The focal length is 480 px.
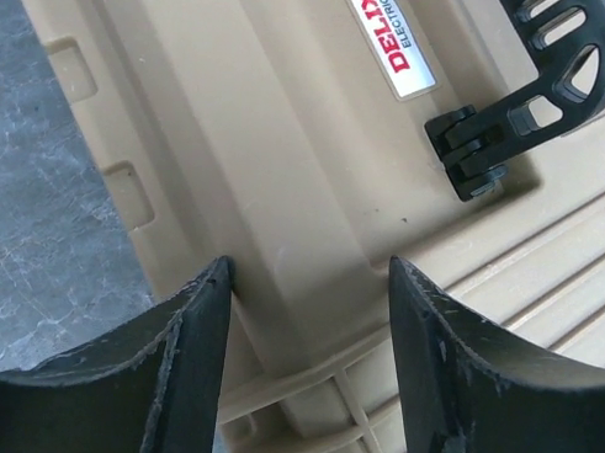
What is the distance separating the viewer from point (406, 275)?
5.01 inches

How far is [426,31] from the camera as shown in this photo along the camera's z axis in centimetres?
19.5

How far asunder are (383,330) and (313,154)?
59mm

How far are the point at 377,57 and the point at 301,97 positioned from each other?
3.9cm

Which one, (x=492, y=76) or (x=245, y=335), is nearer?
(x=245, y=335)

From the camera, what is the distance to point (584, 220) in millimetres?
180

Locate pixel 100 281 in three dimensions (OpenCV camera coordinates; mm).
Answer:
(-136, 37, 330)

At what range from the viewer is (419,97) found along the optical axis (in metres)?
0.191

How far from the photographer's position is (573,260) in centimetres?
17.5

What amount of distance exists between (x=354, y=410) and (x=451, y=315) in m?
0.057

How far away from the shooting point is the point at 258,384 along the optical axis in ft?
0.495

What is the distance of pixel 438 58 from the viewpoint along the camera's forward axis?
0.640ft

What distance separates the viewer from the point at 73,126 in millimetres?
342

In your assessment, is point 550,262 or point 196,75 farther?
point 550,262

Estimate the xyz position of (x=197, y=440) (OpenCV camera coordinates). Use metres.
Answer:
(-0.022, 0.045, 0.104)

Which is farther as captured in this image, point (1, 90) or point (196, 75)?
point (1, 90)
